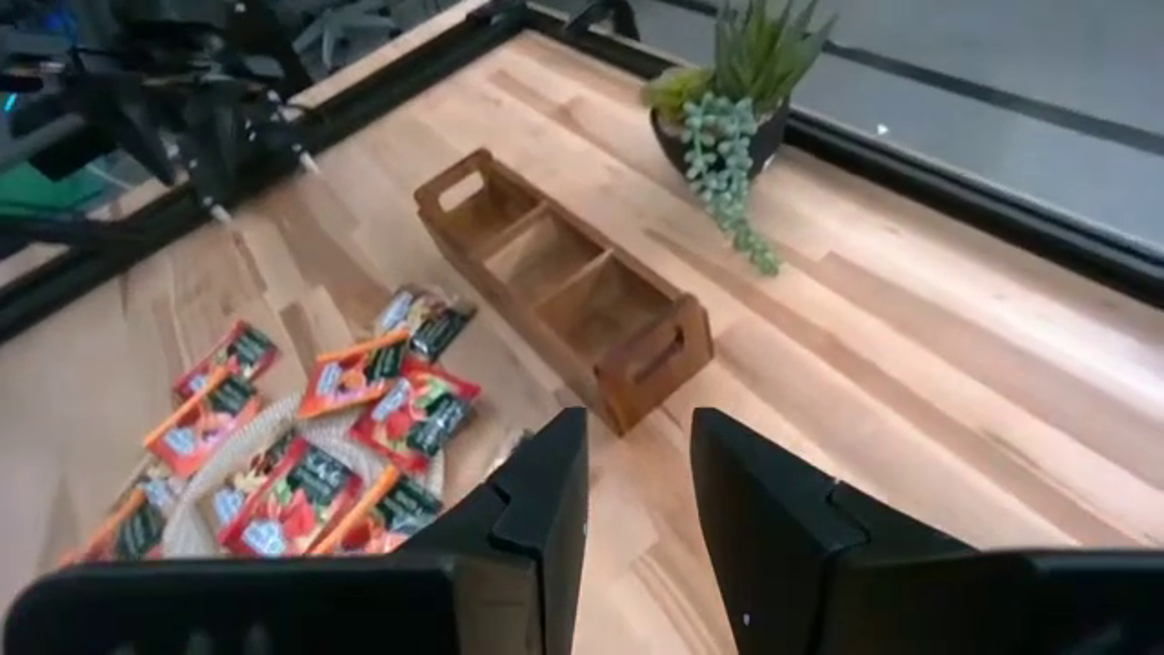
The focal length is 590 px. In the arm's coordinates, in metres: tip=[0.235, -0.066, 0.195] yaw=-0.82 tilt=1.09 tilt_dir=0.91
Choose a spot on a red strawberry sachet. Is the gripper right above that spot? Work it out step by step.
Red strawberry sachet: at (406, 426)
Where the gripper would land: below the image
Offset right in the image: about -0.193 m
Offset up in the image: about 0.139 m
Image right, in the arm's axes = (cos(yaw), sin(yaw)) = (cos(-0.82), sin(-0.82)) = (0.682, -0.731)
Image up, in the arm's axes = (-sin(yaw), cos(yaw)) = (0.731, 0.682)
Move = offset right * image right + offset up * image up = -0.193 * (0.682, -0.731) + 0.139 * (0.731, 0.682) = (-0.030, 0.236) m
Goal = tip + move = (0.235, -0.066) + (-0.030, 0.236) = (0.205, 0.170) m
Length of the move = sqrt((-0.030)^2 + 0.236^2) = 0.238 m
Lined up (within 0.02 m)? 0.238 >= 0.02, so no
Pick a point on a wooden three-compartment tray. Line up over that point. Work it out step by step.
Wooden three-compartment tray: at (601, 308)
Where the gripper would land: below the image
Offset right in the image: about -0.064 m
Offset up in the image: about 0.209 m
Image right, in the arm's axes = (cos(yaw), sin(yaw)) = (cos(-0.82), sin(-0.82)) = (0.682, -0.731)
Image up, in the arm's axes = (-sin(yaw), cos(yaw)) = (0.731, 0.682)
Move = offset right * image right + offset up * image up = -0.064 * (0.682, -0.731) + 0.209 * (0.731, 0.682) = (0.109, 0.189) m
Goal = tip + move = (0.235, -0.066) + (0.109, 0.189) = (0.344, 0.123) m
Length of the move = sqrt(0.109^2 + 0.189^2) = 0.218 m
Lined up before the move (within 0.02 m)? 0.218 >= 0.02, so no
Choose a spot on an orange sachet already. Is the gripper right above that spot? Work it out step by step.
Orange sachet already: at (353, 375)
Where the gripper would land: below the image
Offset right in the image: about -0.244 m
Offset up in the image: about 0.187 m
Image right, in the arm's axes = (cos(yaw), sin(yaw)) = (cos(-0.82), sin(-0.82)) = (0.682, -0.731)
Image up, in the arm's axes = (-sin(yaw), cos(yaw)) = (0.731, 0.682)
Move = offset right * image right + offset up * image up = -0.244 * (0.682, -0.731) + 0.187 * (0.731, 0.682) = (-0.030, 0.306) m
Goal = tip + move = (0.235, -0.066) + (-0.030, 0.306) = (0.205, 0.240) m
Length of the move = sqrt((-0.030)^2 + 0.306^2) = 0.307 m
Lined up (within 0.02 m)? 0.307 >= 0.02, so no
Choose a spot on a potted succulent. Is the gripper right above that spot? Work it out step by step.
Potted succulent: at (717, 106)
Where the gripper would land: below the image
Offset right in the image: about 0.037 m
Offset up in the image: about 0.313 m
Image right, in the arm's axes = (cos(yaw), sin(yaw)) = (cos(-0.82), sin(-0.82)) = (0.682, -0.731)
Image up, in the arm's axes = (-sin(yaw), cos(yaw)) = (0.731, 0.682)
Move = offset right * image right + offset up * image up = 0.037 * (0.682, -0.731) + 0.313 * (0.731, 0.682) = (0.254, 0.186) m
Goal = tip + move = (0.235, -0.066) + (0.254, 0.186) = (0.489, 0.120) m
Length of the move = sqrt(0.254^2 + 0.186^2) = 0.315 m
Lined up (within 0.02 m)? 0.315 >= 0.02, so no
